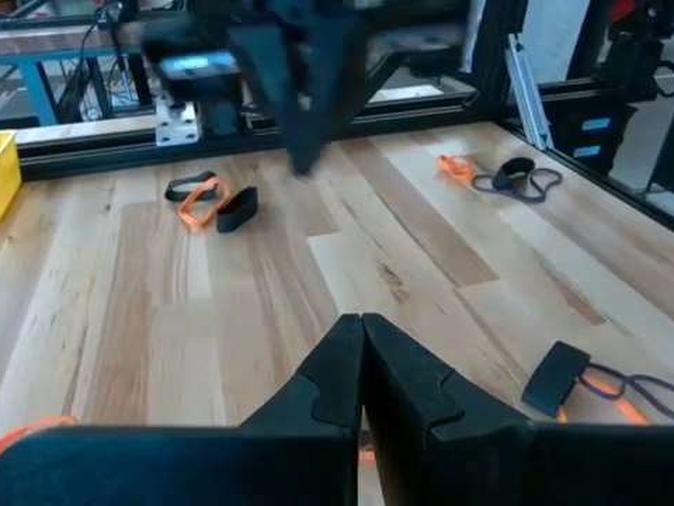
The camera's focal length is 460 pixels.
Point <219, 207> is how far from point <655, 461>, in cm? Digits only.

43.4

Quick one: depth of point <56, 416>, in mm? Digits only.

257

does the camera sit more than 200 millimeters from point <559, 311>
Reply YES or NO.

YES

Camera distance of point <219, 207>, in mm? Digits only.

442

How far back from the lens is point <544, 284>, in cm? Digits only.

35.2

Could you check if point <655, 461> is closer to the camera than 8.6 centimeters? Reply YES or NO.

YES

